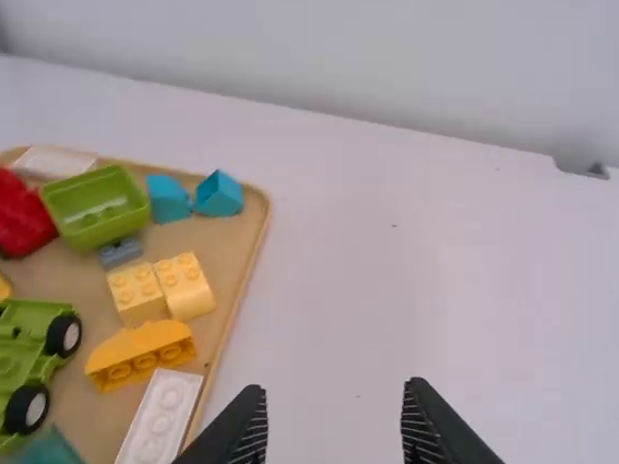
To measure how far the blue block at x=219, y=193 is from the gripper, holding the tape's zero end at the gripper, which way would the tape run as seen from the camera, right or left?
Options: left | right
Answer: left
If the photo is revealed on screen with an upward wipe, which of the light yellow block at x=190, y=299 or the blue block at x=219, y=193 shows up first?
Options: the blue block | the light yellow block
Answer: the light yellow block
